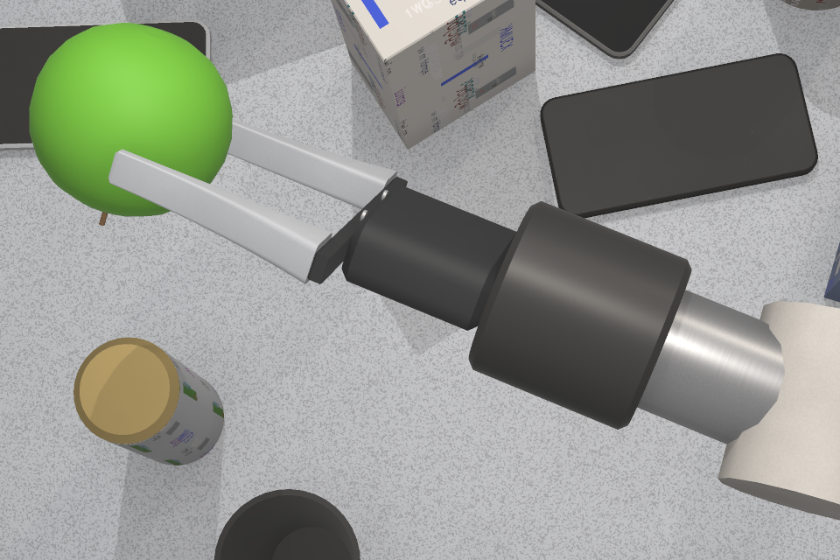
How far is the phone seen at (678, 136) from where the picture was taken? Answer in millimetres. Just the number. 991
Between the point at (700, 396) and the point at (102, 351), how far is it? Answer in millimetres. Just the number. 322
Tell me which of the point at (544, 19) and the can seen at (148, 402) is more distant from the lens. point at (544, 19)
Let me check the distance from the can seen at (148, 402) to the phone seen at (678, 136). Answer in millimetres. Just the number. 343
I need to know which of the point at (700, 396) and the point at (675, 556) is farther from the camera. point at (675, 556)
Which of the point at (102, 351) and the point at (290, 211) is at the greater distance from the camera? point at (290, 211)
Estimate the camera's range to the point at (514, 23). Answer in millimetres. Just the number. 909
